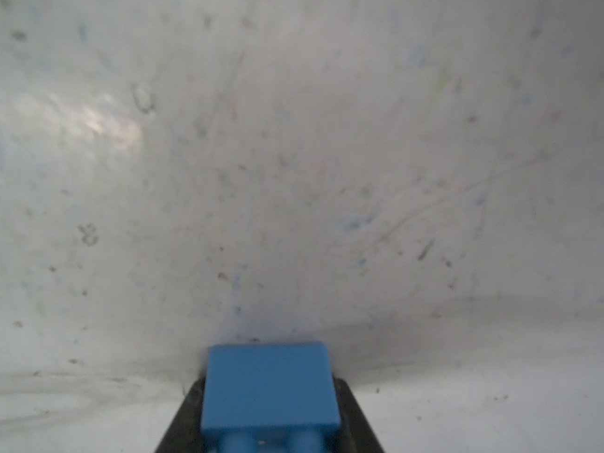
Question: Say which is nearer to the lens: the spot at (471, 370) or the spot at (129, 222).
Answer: The spot at (129, 222).

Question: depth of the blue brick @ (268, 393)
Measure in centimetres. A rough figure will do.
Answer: 8 centimetres.

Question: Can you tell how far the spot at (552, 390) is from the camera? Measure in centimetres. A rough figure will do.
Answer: 12 centimetres.

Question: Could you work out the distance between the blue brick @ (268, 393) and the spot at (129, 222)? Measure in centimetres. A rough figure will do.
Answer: 5 centimetres.

